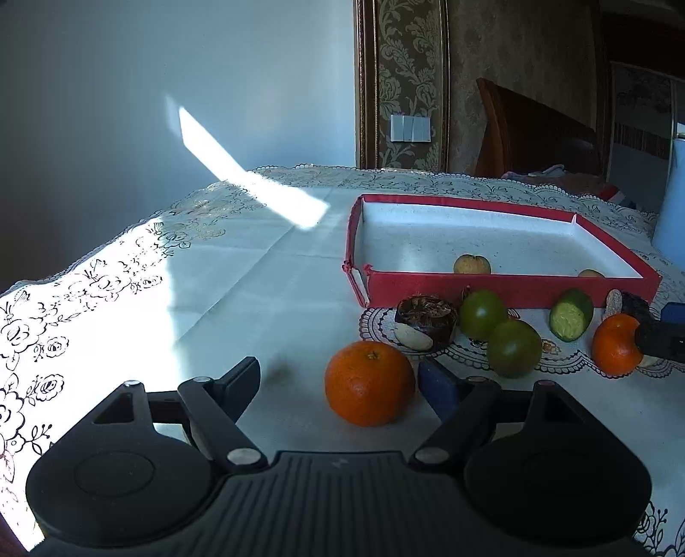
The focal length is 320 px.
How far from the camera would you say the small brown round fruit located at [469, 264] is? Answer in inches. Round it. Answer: In camera coordinates, the small brown round fruit located at [469, 264] has a depth of 9 in.
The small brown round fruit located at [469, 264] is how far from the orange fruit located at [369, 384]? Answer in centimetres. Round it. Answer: The straight-line distance between the orange fruit located at [369, 384] and the small brown round fruit located at [469, 264] is 15 cm.
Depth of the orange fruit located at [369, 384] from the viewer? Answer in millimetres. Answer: The depth of the orange fruit located at [369, 384] is 131 mm.
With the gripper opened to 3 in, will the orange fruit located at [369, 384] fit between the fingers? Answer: Yes.
